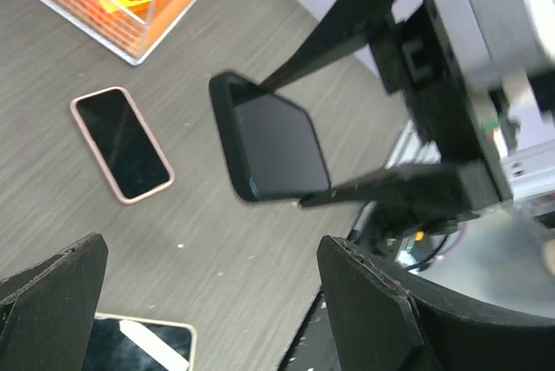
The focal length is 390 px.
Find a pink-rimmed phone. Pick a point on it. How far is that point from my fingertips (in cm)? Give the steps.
Where the fingertips would meet: at (216, 239), depth ≈ 14.9 cm
Pink-rimmed phone: at (121, 144), depth ≈ 48.8 cm
Forward = object depth - fingertip depth = 48.8 - 14.9 = 33.9 cm
Right of the fingertips ≈ -12.8 cm
Down from the fingertips ≈ -7.9 cm
Straight-line distance = √(forward² + right² + down²) = √(33.9² + (-12.8)² + (-7.9)²) = 37.1 cm
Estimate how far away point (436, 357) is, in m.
0.07
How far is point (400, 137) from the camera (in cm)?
70.8
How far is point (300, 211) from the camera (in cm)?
57.0
